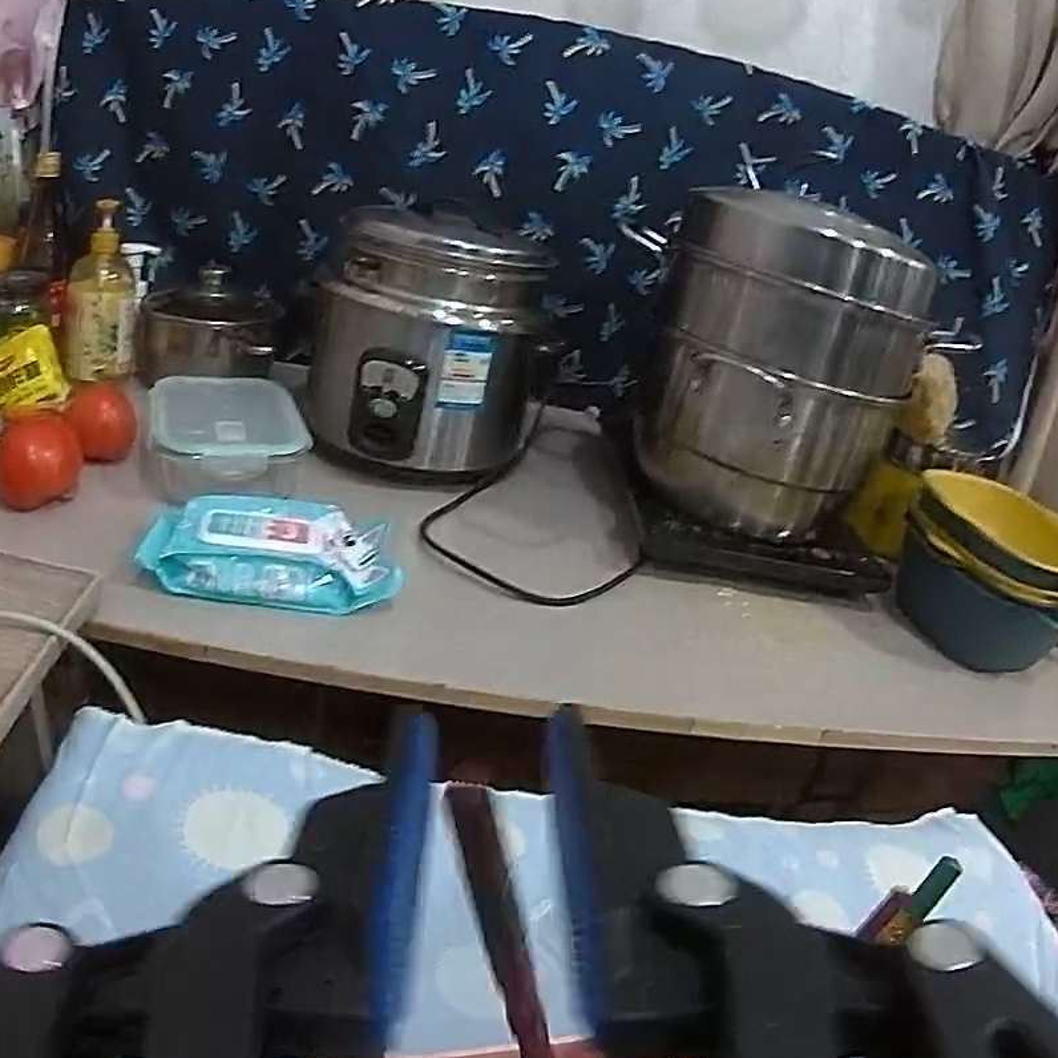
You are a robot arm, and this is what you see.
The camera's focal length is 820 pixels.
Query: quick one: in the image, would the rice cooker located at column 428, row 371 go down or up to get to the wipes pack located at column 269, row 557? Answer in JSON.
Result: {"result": "down"}
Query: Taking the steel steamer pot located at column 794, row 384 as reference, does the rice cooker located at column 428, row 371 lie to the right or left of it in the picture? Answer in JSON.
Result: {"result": "left"}
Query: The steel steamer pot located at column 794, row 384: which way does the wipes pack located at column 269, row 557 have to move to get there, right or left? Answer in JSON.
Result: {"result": "right"}
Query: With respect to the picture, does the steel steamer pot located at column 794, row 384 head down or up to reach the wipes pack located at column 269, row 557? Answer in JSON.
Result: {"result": "down"}
